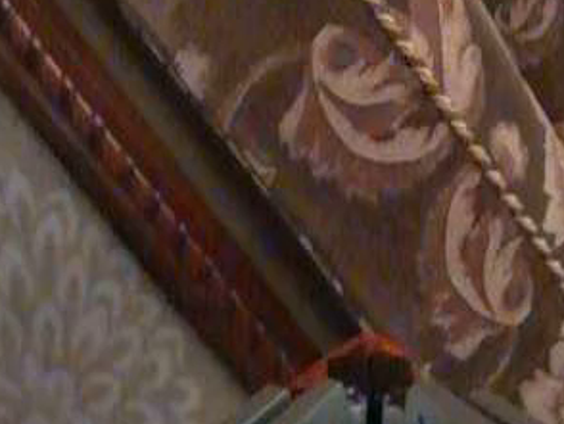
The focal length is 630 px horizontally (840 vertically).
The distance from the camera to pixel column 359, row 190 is 55.0cm.
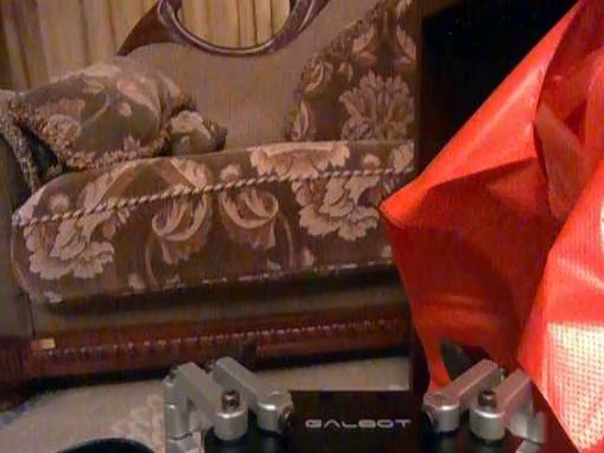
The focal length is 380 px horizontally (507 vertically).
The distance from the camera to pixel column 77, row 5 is 226.5cm.
